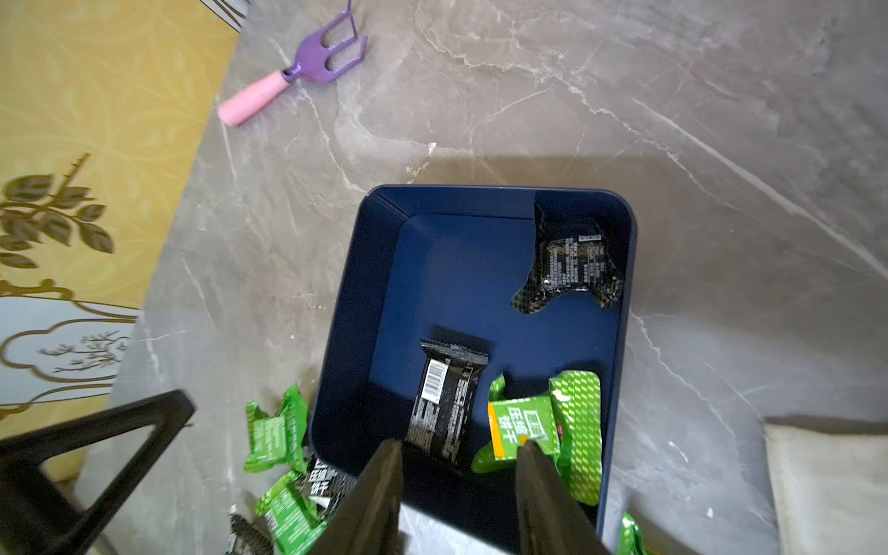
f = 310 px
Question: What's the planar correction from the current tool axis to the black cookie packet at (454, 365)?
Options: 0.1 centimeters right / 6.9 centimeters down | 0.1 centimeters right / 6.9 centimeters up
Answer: 0.1 centimeters right / 6.9 centimeters down

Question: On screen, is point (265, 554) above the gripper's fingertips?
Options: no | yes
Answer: no

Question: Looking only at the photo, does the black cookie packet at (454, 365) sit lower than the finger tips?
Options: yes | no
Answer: no

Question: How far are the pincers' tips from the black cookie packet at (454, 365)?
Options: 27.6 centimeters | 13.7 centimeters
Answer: 13.7 centimeters

